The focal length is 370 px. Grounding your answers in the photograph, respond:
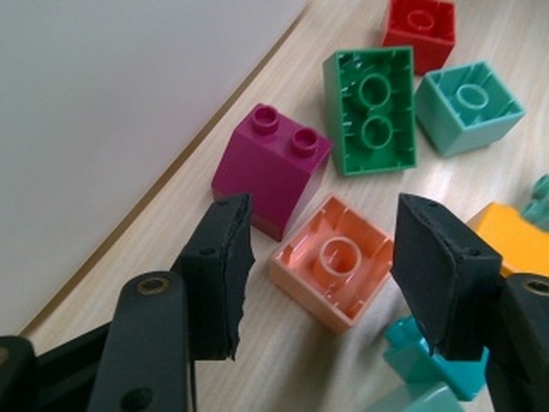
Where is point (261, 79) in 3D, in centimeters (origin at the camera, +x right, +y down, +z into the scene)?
(-0.6, -6.1, 18.0)

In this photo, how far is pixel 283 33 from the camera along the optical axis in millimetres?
194

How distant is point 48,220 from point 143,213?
45 mm

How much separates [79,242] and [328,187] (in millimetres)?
92

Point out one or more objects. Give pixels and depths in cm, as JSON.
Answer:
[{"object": "salmon brick", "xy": [333, 272], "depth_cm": 11.3}, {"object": "counter", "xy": [530, 50], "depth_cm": 20.0}, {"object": "magenta brick", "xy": [271, 169], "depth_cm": 12.6}]

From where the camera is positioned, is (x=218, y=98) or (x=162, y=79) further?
(x=218, y=98)

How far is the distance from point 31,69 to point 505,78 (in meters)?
0.208

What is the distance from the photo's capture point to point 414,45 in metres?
0.169

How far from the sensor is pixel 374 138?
0.505 ft

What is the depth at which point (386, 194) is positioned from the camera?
154 mm

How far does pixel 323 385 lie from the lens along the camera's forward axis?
12.0cm

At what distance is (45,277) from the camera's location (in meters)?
0.111

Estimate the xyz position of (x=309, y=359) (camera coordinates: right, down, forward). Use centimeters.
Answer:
(1.2, 5.1, 12.4)

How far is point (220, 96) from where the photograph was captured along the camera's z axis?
153 mm

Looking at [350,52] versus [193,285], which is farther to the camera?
[350,52]

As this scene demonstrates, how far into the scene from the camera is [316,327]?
0.422 feet

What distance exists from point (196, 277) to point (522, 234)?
101 millimetres

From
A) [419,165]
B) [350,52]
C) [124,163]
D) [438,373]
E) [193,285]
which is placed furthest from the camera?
[419,165]
